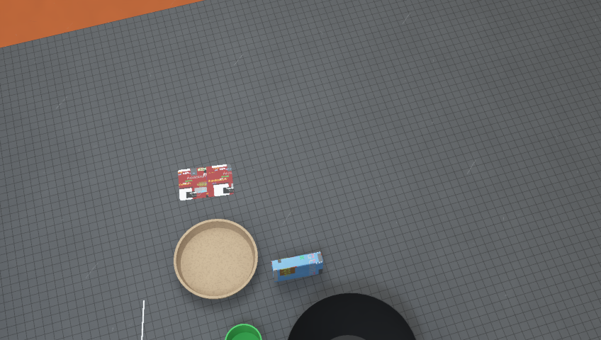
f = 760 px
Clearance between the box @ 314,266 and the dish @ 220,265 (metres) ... 0.023m
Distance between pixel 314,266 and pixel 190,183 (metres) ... 0.252m
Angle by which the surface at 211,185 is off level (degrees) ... 0 degrees
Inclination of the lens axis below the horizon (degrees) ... 64 degrees
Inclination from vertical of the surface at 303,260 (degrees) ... 90 degrees
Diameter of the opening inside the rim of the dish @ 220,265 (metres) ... 0.119m
